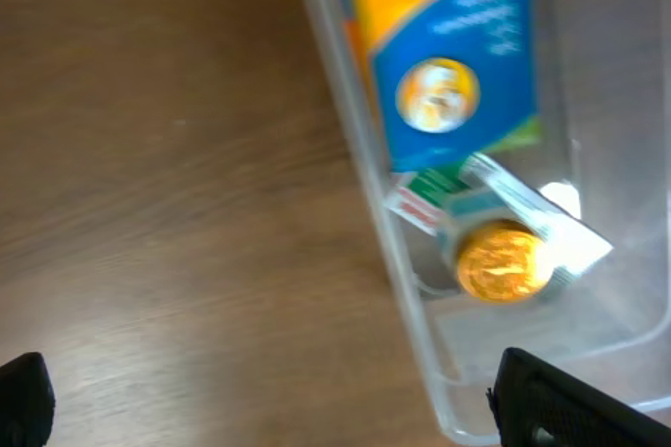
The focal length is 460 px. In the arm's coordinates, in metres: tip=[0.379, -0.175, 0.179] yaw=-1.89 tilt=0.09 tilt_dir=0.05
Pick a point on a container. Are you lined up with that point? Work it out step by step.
Container: pixel (626, 161)
Spot straight below the gripper: (289, 150)
Offset right in the image ≈ 0.200 m
Offset up in the image ≈ -0.002 m
Image right, in the arm's axes = (cos(yaw), sin(yaw)) = (cos(-1.89), sin(-1.89)) = (-0.314, -0.949)
Image up, in the arm's axes = (-sin(yaw), cos(yaw)) = (0.949, -0.314)
Move = offset right · image right + offset up · image up = 0.200 · (-0.314, -0.949) + (-0.002) · (0.949, -0.314) = (-0.065, -0.189) m
New position = tip + move = (0.379, -0.175) + (-0.065, -0.189) = (0.314, -0.364) m
Length of the move = √((-0.065)² + (-0.189)²) = 0.200 m
Lined up (within 0.02 m)? 0.200 ≥ 0.02, so no
